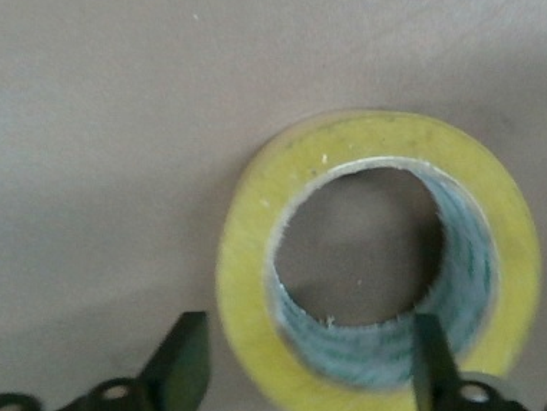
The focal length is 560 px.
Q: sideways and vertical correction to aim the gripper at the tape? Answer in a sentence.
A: Before approaching the tape, the arm must first move 0.4 in to the right and 0.6 in down.
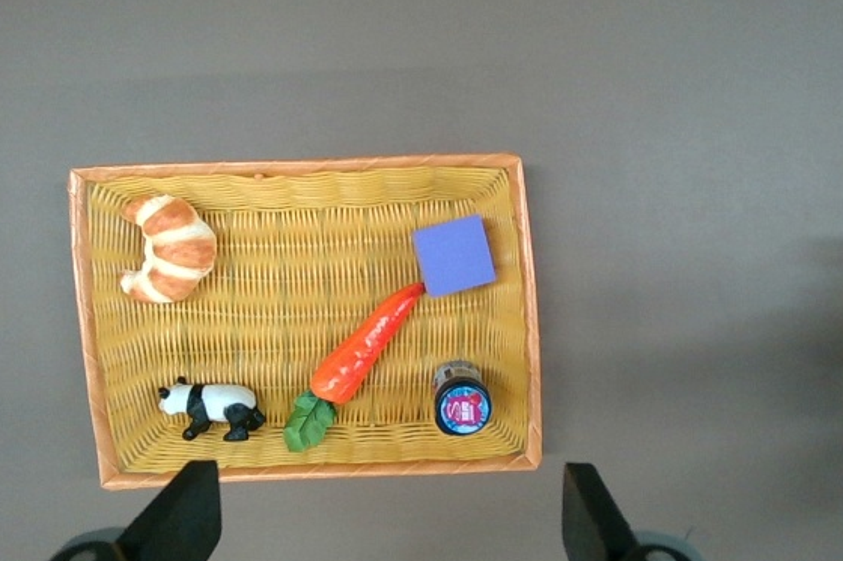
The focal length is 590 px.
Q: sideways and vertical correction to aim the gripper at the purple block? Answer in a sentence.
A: Before approaching the purple block, the arm must first move 1.3 in to the right and 1.9 in up.
